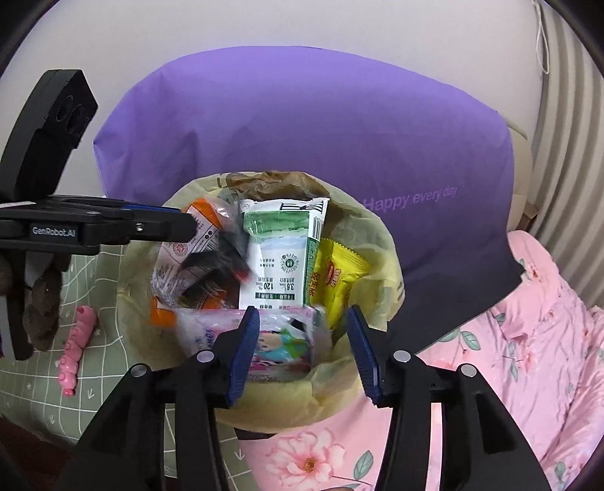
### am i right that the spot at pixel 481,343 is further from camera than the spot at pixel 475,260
no

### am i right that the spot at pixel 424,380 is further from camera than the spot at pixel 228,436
no

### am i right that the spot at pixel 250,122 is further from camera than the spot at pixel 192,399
yes

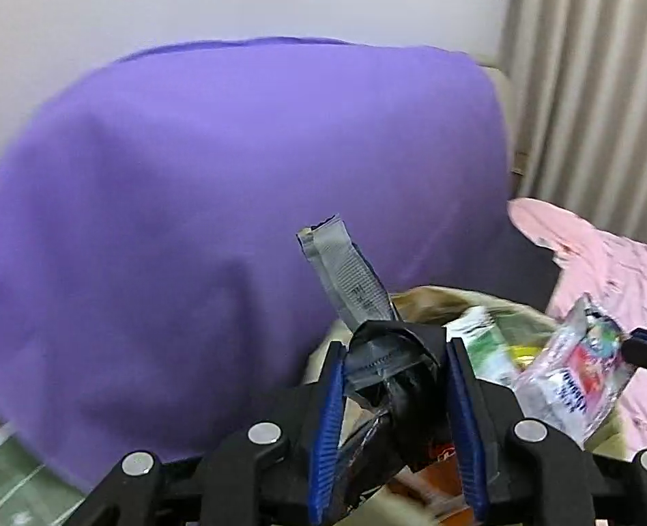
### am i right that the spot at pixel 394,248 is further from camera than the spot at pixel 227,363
yes

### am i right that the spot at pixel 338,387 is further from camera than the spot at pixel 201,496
yes

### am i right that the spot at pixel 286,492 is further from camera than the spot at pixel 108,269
no

